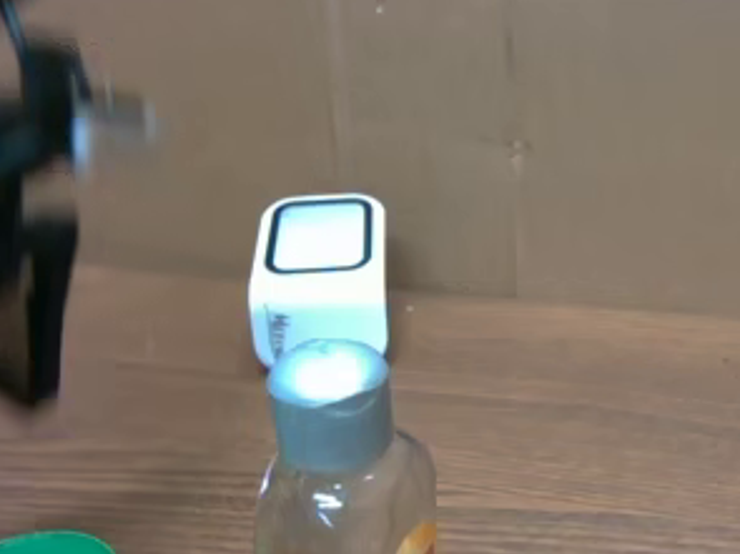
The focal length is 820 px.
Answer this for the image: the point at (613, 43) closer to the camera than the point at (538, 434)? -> no
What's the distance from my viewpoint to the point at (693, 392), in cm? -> The point at (693, 392) sits about 49 centimeters away.
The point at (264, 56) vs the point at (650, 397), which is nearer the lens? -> The nearer one is the point at (650, 397).
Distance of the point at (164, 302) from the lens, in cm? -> The point at (164, 302) sits about 71 centimeters away.
